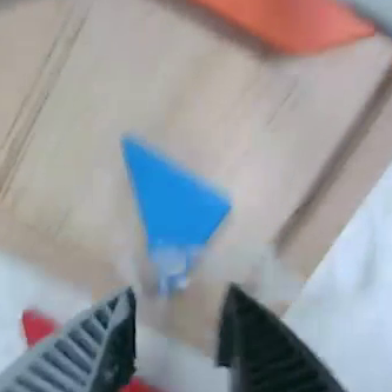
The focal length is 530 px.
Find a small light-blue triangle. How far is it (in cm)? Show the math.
Location: (173, 200)
Edge pixels: (139, 218), (224, 197)
Span in pixels = √((224 - 139)² + (218 - 197)²) = 88 px
Physical span ≈ 2.5 cm
Distance = focal length × physical span / span in pixels = 530 × 2.5 / 88 = 15.1 cm
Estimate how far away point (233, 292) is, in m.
0.128
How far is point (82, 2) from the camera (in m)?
0.136
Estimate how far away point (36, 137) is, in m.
0.147
